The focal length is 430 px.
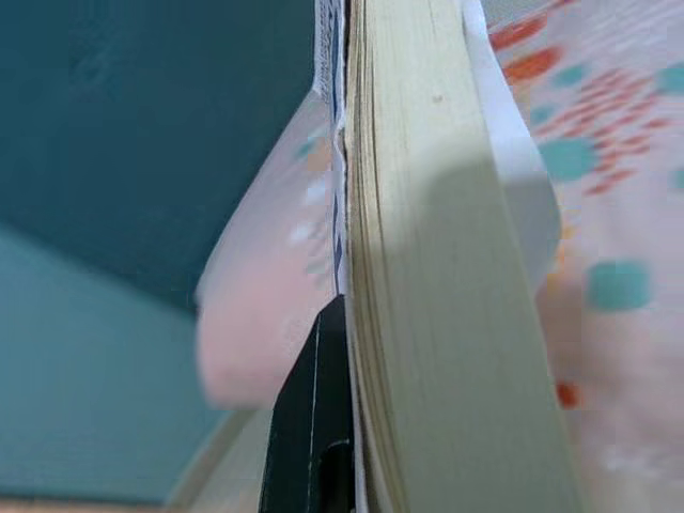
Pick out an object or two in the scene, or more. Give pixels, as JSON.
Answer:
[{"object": "pillow", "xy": [610, 215]}]

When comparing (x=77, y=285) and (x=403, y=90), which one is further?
(x=77, y=285)

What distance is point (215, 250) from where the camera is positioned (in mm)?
916

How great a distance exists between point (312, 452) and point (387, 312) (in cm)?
2.4

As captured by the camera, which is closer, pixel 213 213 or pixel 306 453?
pixel 306 453

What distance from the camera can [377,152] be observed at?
7.7 cm

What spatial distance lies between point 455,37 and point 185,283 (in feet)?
2.98

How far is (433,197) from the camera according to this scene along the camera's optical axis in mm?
73

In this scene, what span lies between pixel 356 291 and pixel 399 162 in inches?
0.93

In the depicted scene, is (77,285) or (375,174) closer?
(375,174)

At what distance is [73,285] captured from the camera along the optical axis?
0.82m

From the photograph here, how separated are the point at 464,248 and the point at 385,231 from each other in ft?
0.04

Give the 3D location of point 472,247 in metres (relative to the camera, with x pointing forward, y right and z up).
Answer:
(0.069, 0.021, 0.001)

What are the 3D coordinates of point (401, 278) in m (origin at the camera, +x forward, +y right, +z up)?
(0.069, 0.009, -0.004)

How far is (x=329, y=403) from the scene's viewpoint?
0.233 feet

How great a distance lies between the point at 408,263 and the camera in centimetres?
7.0

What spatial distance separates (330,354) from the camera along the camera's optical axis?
7.8cm

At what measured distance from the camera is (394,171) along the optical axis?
7.5 centimetres
